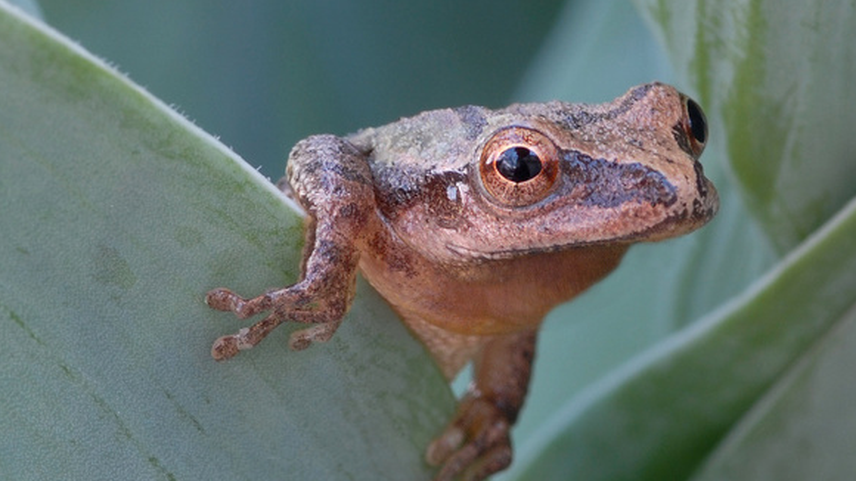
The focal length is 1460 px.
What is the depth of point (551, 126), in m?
0.057
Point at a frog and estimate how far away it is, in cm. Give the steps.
Location: (480, 242)
Endpoints: (214, 357), (697, 105)
Size in the image = √((697 - 214)² + (357 - 105)²) = 545 px
True size ≈ 2.2 cm
Depth = focal length × true size / size in the image = 1460 × 2.2 / 545 = 5.9 cm
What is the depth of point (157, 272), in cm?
4.4
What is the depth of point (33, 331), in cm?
4.2
